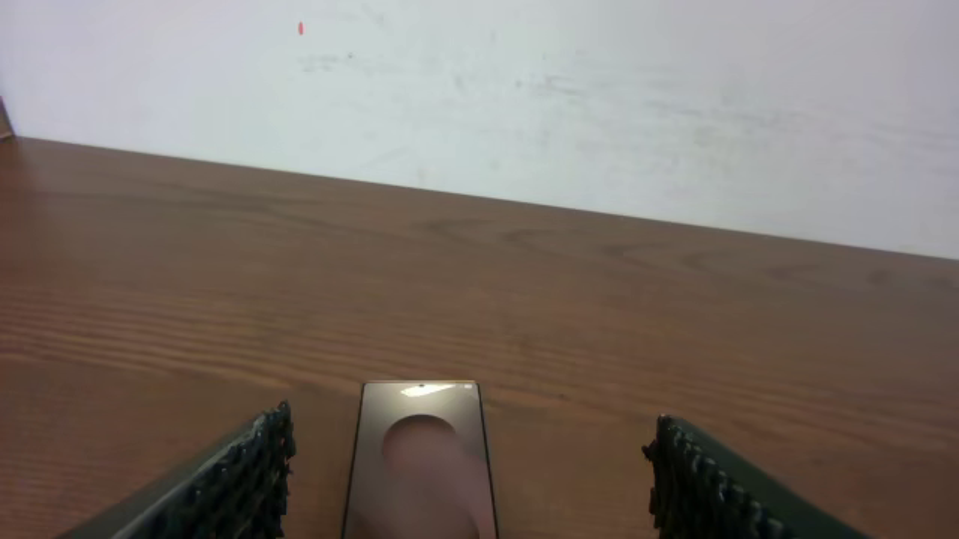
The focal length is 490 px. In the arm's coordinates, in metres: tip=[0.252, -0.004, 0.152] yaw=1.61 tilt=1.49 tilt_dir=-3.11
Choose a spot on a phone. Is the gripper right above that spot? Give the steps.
Phone: at (421, 478)
Spot straight below the gripper: below the image
Gap right in the image: about -0.011 m
Gap up in the image: about 0.109 m
Image right, in the arm's axes = (cos(yaw), sin(yaw)) = (cos(1.61), sin(1.61)) = (-0.039, 0.999)
Image up, in the arm's axes = (-sin(yaw), cos(yaw)) = (-0.999, -0.039)
Move = gap right * image right + gap up * image up = -0.011 * (-0.039, 0.999) + 0.109 * (-0.999, -0.039) = (-0.108, -0.015) m
Target = tip + move = (0.252, -0.004) + (-0.108, -0.015) = (0.144, -0.019) m
Length of the move = sqrt((-0.108)^2 + (-0.015)^2) = 0.109 m
Lined up (within 0.02 m)? 0.109 >= 0.02, so no
